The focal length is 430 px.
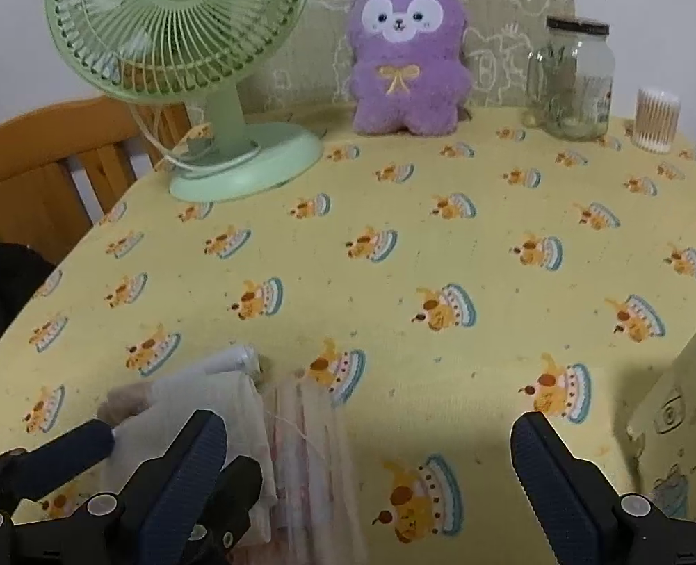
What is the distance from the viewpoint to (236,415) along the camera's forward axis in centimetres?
15.3

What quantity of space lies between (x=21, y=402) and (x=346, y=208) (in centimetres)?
29.1

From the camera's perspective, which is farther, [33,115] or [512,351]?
[33,115]

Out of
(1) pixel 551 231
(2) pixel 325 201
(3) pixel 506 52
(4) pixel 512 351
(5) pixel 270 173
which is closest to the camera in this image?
(4) pixel 512 351

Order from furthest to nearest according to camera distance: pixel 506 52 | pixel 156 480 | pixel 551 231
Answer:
pixel 506 52
pixel 551 231
pixel 156 480

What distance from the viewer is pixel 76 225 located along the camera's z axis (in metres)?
0.75

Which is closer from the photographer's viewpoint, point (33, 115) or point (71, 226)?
point (33, 115)

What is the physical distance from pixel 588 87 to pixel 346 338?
38.1 centimetres

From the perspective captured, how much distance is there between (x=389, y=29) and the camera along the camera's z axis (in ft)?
1.33

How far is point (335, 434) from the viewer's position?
0.601ft

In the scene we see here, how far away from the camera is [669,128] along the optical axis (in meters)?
0.37

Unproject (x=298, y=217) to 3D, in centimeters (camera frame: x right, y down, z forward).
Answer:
(-4.0, -5.3, 34.7)

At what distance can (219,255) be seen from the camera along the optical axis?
0.32 m

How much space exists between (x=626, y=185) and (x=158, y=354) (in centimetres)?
40.7

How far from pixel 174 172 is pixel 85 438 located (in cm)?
37.4

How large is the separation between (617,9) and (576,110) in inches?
7.63

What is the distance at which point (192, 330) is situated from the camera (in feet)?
0.84

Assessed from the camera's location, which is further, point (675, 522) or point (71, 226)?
point (71, 226)

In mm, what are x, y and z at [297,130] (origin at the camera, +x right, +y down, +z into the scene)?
(-57, -172, 461)

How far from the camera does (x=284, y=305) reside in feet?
0.86

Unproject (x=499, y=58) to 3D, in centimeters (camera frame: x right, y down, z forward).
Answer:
(19.2, -29.4, 47.8)

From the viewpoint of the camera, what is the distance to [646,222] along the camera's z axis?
0.924 ft

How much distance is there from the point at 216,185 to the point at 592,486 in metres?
0.39
